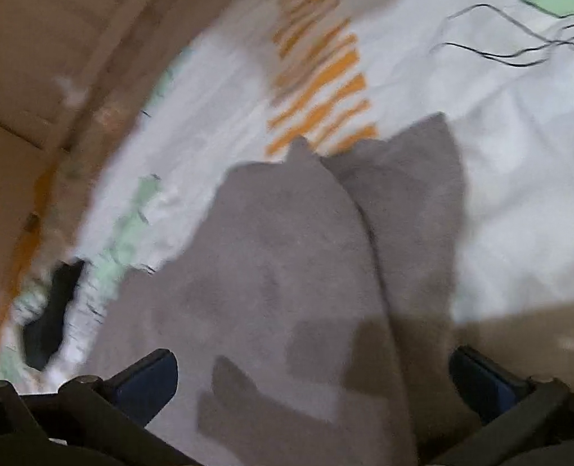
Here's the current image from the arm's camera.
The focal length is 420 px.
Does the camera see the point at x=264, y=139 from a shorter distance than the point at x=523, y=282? No.
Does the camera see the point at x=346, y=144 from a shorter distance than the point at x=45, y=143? Yes.
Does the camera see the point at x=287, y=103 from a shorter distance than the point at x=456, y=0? No.
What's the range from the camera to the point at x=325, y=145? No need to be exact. 257 mm.
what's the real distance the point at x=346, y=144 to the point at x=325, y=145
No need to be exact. 23 mm.
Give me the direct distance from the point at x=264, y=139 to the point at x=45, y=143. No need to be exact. 1528 mm.
